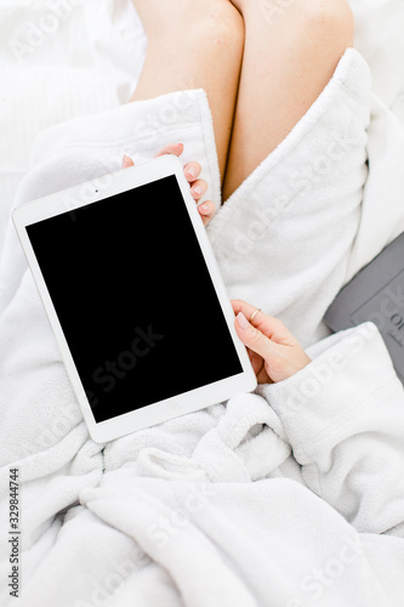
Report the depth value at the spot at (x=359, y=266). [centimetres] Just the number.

91.4

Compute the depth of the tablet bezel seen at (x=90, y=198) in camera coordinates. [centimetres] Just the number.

78.4

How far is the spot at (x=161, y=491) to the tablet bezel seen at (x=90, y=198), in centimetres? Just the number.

28.0

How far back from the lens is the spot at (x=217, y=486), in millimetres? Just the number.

758

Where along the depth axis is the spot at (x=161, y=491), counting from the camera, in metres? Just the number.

0.750

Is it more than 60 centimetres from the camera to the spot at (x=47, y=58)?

Yes

